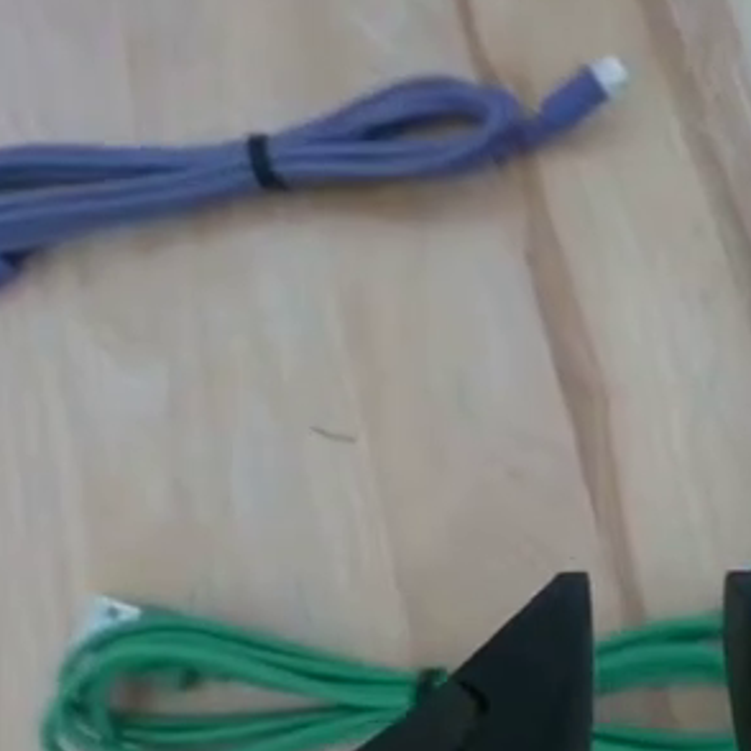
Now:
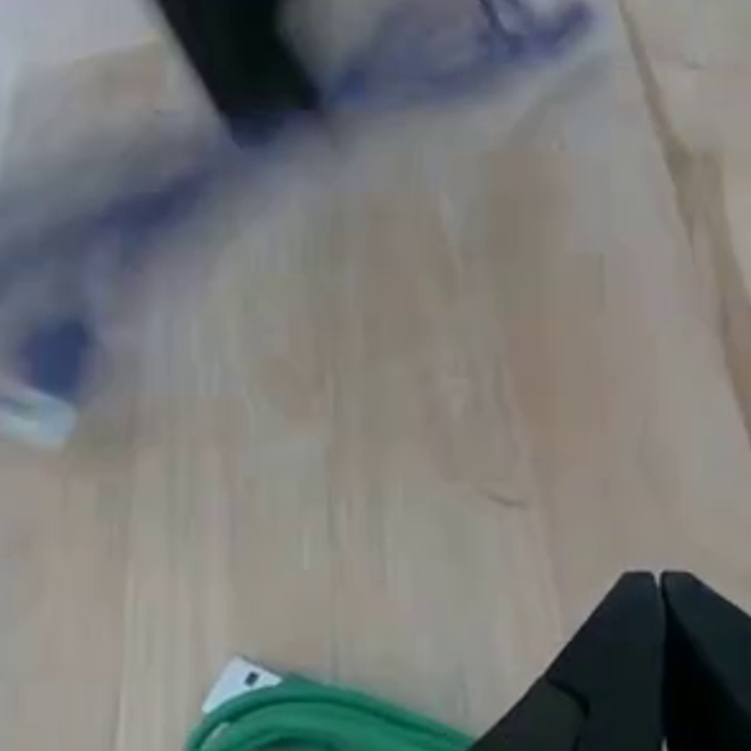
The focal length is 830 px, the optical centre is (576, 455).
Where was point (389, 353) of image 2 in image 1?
[220, 299]
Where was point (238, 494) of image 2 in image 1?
[88, 444]
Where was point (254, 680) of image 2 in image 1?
[115, 613]
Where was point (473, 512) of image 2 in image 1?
[307, 448]
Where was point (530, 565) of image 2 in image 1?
[360, 494]
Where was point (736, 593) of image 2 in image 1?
[542, 508]
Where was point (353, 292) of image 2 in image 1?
[181, 237]
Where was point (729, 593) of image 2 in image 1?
[535, 508]
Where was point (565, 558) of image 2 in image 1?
[391, 485]
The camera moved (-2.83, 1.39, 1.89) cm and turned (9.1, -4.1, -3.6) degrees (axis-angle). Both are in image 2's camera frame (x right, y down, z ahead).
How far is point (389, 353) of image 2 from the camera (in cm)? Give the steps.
In image 1: (220, 299)
Lens distortion: small
With the camera's turn undone = (220, 299) rotated by (-9.1, 4.1, 3.6) degrees = (300, 416)
Disparity in x = 300 - 389 = -89 px
Pixels from centre = 300 - 576 = -276 px
Depth = (focal length * move right - pixels from centre * move ahead) / disparity = (830 * (-2.83) - (-276) * 1.89) / (-89) = (-2348.9 - (-521.64)) / (-89) = -1827.26 / (-89) = 20.5 cm
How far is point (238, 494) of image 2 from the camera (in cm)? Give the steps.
In image 1: (88, 444)
Lens distortion: small
With the camera's turn undone = (88, 444) rotated by (-9.1, 4.1, 3.6) degrees = (159, 546)
Disparity in x = 159 - 238 = -79 px
Pixels from centre = 159 - 576 = -417 px
Depth = (focal length * move right - pixels from centre * move ahead) / disparity = (830 * (-2.83) - (-417) * 1.89) / (-79) = (-2348.9 - (-788.13)) / (-79) = -1560.77 / (-79) = 19.8 cm
